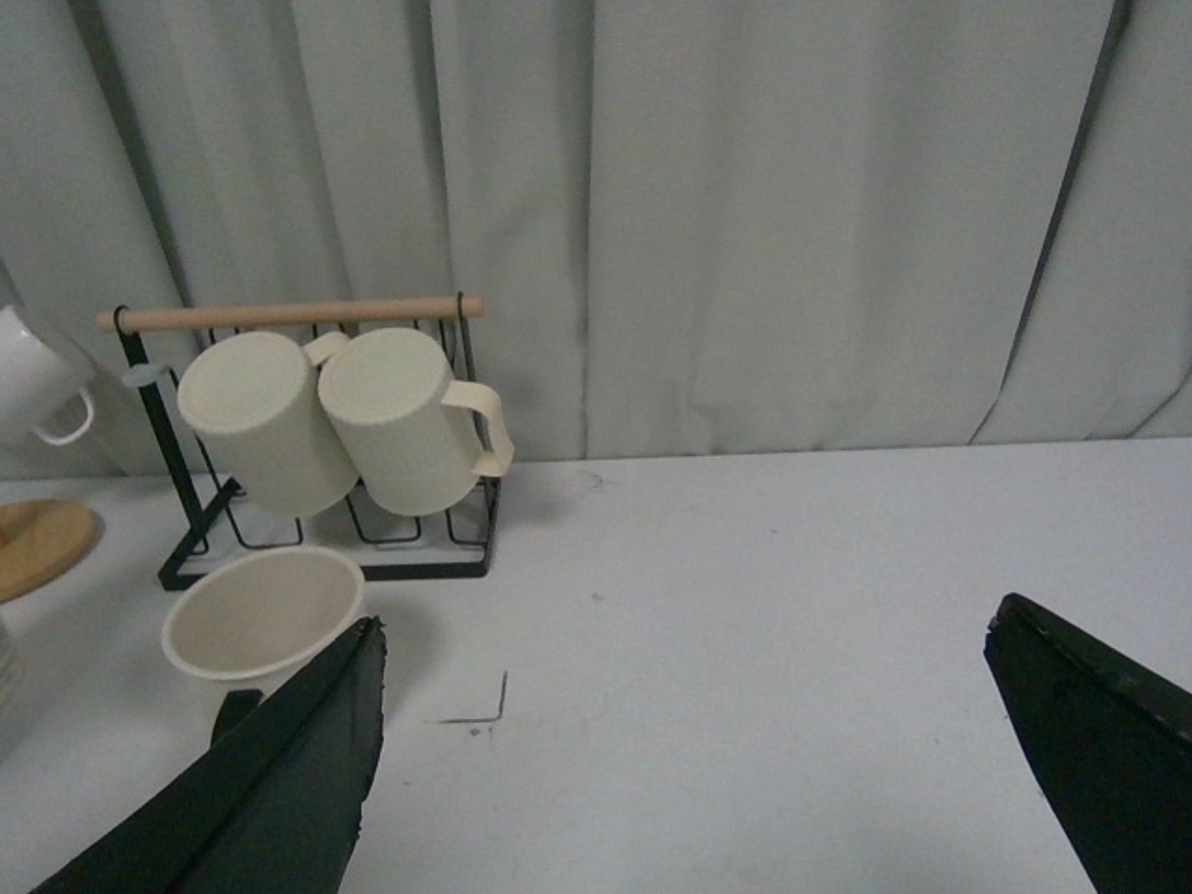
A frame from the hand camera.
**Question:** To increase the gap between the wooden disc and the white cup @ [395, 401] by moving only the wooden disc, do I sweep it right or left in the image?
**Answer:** left

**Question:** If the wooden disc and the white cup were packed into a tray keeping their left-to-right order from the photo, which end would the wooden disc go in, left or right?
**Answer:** left

